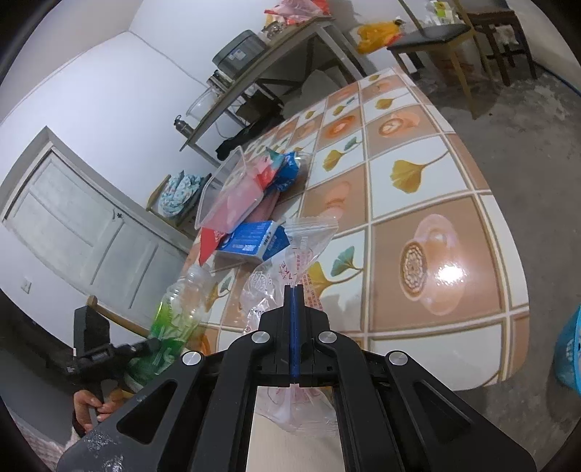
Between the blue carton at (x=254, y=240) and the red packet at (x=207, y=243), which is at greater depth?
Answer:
red packet
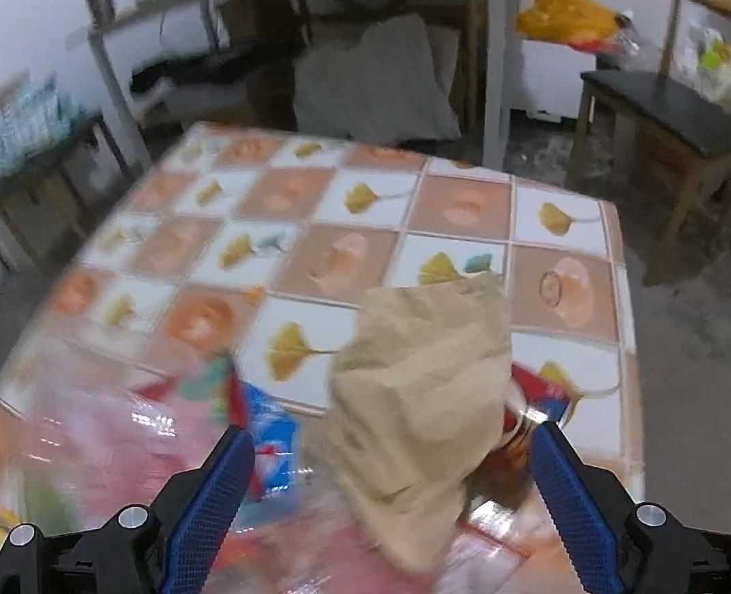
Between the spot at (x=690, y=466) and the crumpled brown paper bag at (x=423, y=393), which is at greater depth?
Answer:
spot at (x=690, y=466)
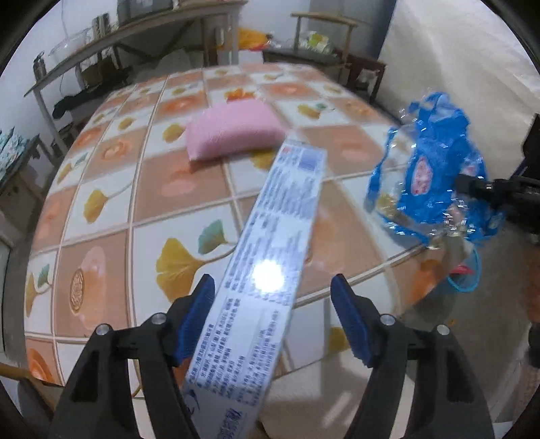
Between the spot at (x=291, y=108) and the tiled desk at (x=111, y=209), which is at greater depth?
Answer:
spot at (x=291, y=108)
